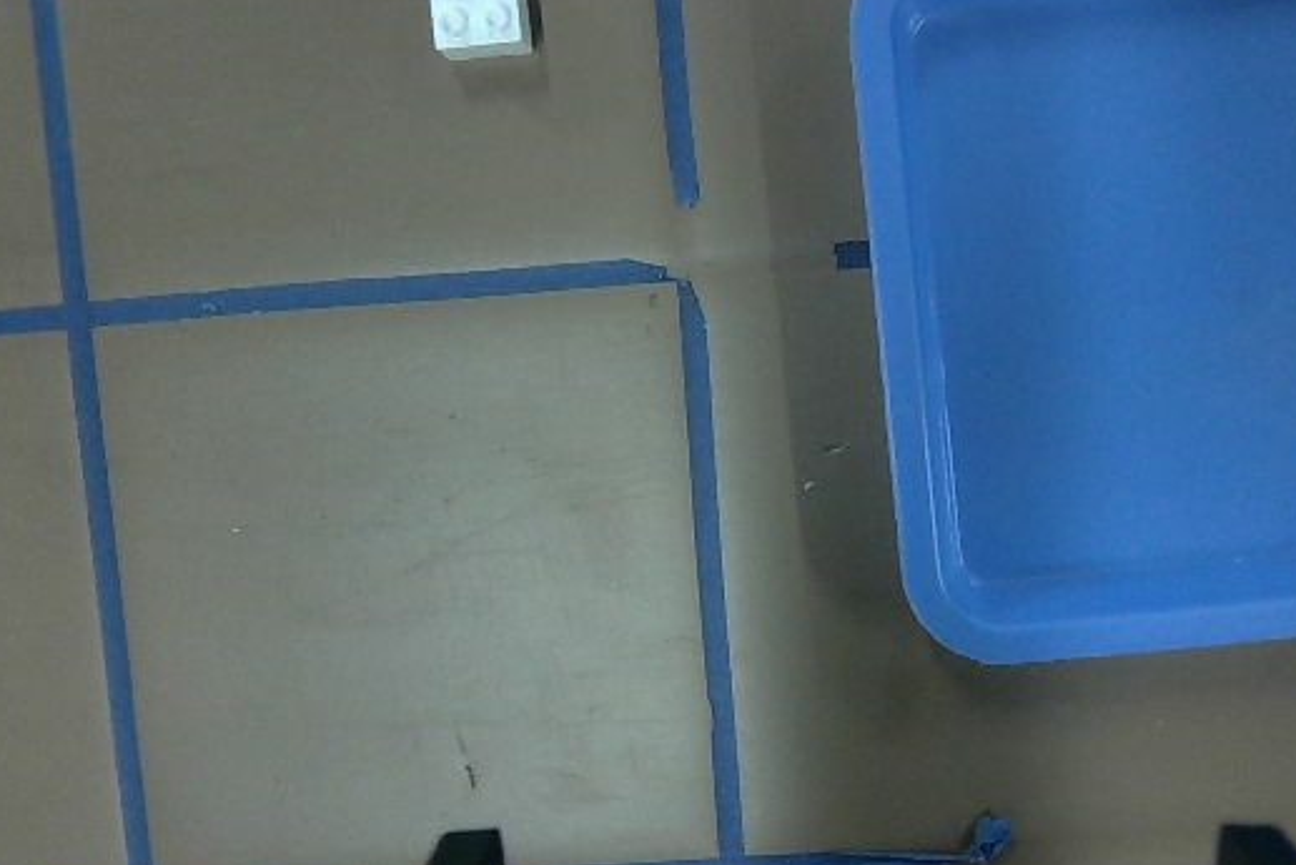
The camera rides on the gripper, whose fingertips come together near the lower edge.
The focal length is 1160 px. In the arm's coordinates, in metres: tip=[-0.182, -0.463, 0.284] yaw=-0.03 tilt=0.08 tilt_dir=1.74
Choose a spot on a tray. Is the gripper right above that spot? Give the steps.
Tray: pixel (891, 322)
Going straight down, the gripper lands at: (825, 541)
Offset right in the image ≈ 0.024 m
Offset up in the image ≈ 0.083 m
Image right, in the arm's axes = (cos(yaw), sin(yaw)) = (cos(-0.03), sin(-0.03)) = (1.000, -0.030)
Image up, in the arm's axes = (-sin(yaw), cos(yaw)) = (0.030, 1.000)
Move = offset right × image right + offset up × image up = 0.024 × (1.000, -0.030) + 0.083 × (0.030, 1.000) = (0.026, 0.082) m
New position = tip + move = (-0.182, -0.463) + (0.026, 0.082) = (-0.156, -0.381) m
Distance to move = √(0.026² + 0.082²) = 0.086 m
Lined up (within 0.02 m)? 0.086 ≥ 0.02, so no
